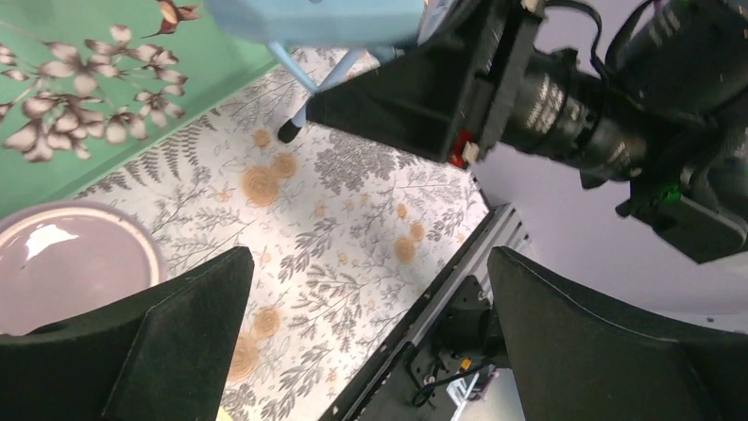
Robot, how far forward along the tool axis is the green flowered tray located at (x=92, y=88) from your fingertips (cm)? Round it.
21 cm
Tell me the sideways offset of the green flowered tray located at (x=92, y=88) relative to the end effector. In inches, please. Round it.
Left 10 in
